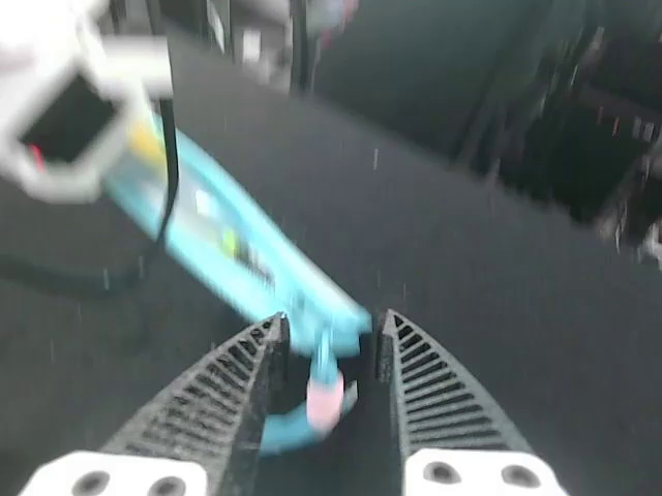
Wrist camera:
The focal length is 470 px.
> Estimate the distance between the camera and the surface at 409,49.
28.7 in
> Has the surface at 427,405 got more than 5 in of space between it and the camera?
no
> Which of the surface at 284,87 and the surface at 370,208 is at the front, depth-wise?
the surface at 370,208
